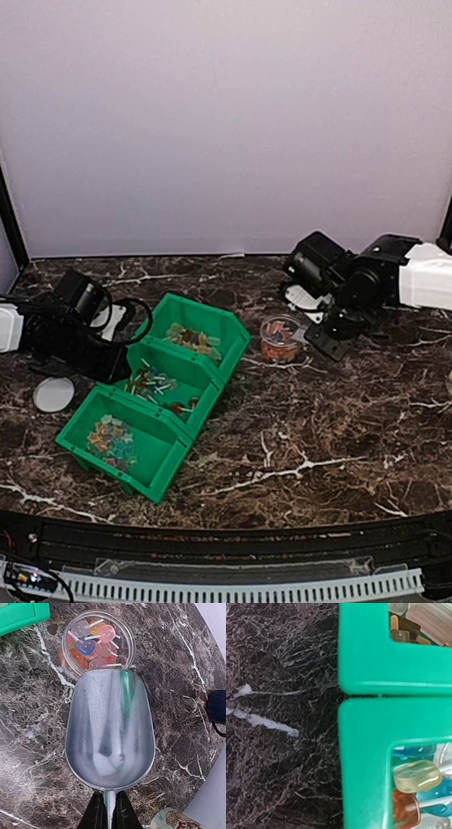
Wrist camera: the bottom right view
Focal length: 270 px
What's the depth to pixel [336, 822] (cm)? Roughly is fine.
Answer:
Approximately 15 cm.
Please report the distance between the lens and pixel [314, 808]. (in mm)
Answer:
Approximately 150 mm.
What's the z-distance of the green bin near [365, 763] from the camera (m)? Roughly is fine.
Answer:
Approximately 0.05 m.
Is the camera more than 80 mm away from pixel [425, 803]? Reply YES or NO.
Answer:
YES.
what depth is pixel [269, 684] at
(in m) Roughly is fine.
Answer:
Approximately 0.15 m.
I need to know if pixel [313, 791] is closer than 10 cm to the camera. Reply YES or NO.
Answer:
NO.
